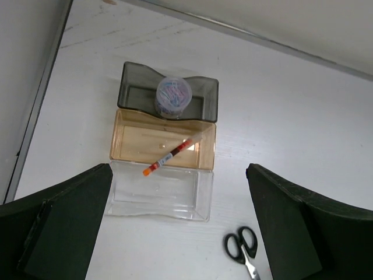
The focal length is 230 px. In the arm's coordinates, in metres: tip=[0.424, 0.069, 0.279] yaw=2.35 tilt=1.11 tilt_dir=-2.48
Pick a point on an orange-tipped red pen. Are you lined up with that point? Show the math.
Orange-tipped red pen: pixel (172, 154)
Where the gripper would land if it went straight down: (150, 181)
Gap right in the picture ≈ 0.032 m
Gap up in the picture ≈ 0.043 m
Picture right, in the arm's axes = (cos(yaw), sin(yaw)) = (cos(2.35), sin(2.35)) = (-0.703, 0.711)
Picture up, in the arm's axes = (-sin(yaw), cos(yaw)) = (-0.711, -0.703)
Move = gap right × picture right + gap up × picture up = 0.032 × (-0.703, 0.711) + 0.043 × (-0.711, -0.703) = (-0.053, -0.007) m
New position = tip + move = (0.424, 0.069) + (-0.053, -0.007) = (0.371, 0.062) m
Length of the move = √((-0.053)² + (-0.007)²) = 0.053 m
Lined up (within 0.02 m)? 0.053 ≥ 0.02, so no
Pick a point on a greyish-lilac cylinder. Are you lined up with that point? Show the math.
Greyish-lilac cylinder: pixel (173, 96)
Where the gripper would land if it went straight down: (150, 181)
Gap right in the picture ≈ 0.032 m
Gap up in the picture ≈ 0.140 m
Picture right, in the arm's axes = (cos(yaw), sin(yaw)) = (cos(2.35), sin(2.35)) = (-0.703, 0.711)
Picture up, in the arm's axes = (-sin(yaw), cos(yaw)) = (-0.711, -0.703)
Move = gap right × picture right + gap up × picture up = 0.032 × (-0.703, 0.711) + 0.140 × (-0.711, -0.703) = (-0.122, -0.076) m
New position = tip + move = (0.424, 0.069) + (-0.122, -0.076) = (0.302, -0.007) m
Length of the move = √((-0.122)² + (-0.076)²) = 0.144 m
Lined up (within 0.02 m)? 0.144 ≥ 0.02, so no
